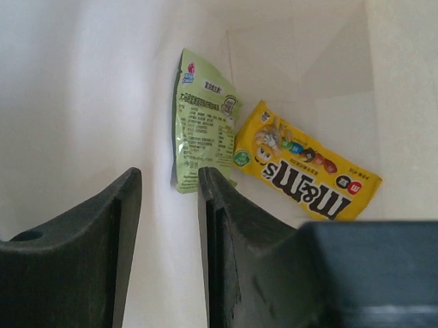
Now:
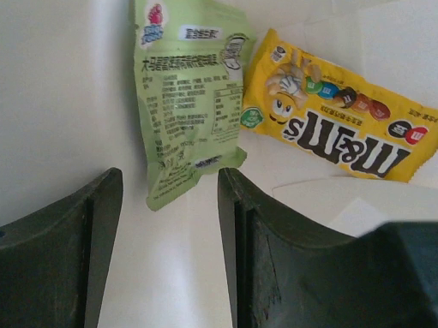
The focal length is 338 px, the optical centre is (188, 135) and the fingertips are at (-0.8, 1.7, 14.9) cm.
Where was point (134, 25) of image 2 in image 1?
[180, 70]
